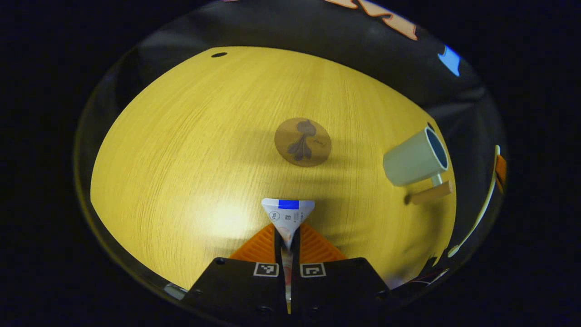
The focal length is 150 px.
The z-distance from the camera to the toothpaste at pixel <288, 213> is 12.0 cm.
The z-distance from the camera to the surface at <394, 126> is 27.6 cm.
The z-distance from the camera to the cup at pixel <415, 157> is 14.4 cm.
The z-distance from the camera to the tabletop at pixel <190, 150> is 16.4 cm.
The z-distance from the camera to the surface at <288, 117> is 21.6 cm.
The z-distance from the camera to the coaster at pixel <302, 142> is 20.1 cm.
Relative to the camera, the surface at <299, 247> sits at a depth of 9.5 cm.
